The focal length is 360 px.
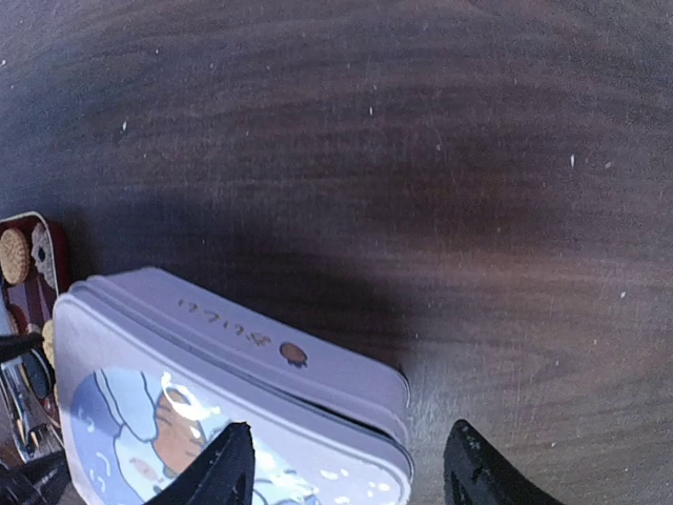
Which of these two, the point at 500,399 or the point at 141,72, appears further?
the point at 141,72

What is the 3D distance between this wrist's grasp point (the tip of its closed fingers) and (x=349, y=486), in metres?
0.039

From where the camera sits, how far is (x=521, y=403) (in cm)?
16.7

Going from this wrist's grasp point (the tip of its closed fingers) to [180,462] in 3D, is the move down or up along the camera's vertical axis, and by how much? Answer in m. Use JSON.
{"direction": "down", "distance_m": 0.039}

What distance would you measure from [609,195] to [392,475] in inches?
6.67

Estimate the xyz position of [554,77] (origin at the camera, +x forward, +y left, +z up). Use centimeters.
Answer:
(15.0, -11.2, 9.1)

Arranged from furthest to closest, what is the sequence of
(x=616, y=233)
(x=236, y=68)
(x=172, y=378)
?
1. (x=236, y=68)
2. (x=616, y=233)
3. (x=172, y=378)

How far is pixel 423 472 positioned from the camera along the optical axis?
17.9 centimetres

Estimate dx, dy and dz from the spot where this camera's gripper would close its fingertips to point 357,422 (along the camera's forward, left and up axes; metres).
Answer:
(0.033, -0.004, -0.011)

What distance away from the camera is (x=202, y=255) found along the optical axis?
0.626 ft

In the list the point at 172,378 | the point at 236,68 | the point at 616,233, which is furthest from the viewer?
the point at 236,68

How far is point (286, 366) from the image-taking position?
0.477 feet

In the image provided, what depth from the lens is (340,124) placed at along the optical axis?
0.172 meters

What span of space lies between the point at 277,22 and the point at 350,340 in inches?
7.12

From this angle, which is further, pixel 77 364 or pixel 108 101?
pixel 108 101

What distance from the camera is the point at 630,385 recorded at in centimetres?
15.4

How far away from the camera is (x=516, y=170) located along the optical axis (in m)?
0.159

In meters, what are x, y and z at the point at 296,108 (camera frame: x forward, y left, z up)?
(0.175, 0.024, 0.073)

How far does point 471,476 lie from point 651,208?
17.9cm

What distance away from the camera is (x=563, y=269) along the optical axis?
158mm

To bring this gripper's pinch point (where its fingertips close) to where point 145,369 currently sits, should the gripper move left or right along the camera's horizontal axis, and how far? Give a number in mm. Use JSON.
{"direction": "left", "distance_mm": 81}

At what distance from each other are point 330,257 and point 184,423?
0.341ft

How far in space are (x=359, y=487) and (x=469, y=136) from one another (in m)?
0.162

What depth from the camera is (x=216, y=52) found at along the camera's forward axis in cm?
18.0

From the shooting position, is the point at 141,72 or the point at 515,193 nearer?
the point at 515,193

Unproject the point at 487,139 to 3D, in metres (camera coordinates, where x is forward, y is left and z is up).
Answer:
(0.160, -0.072, 0.054)

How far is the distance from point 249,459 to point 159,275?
0.442 feet
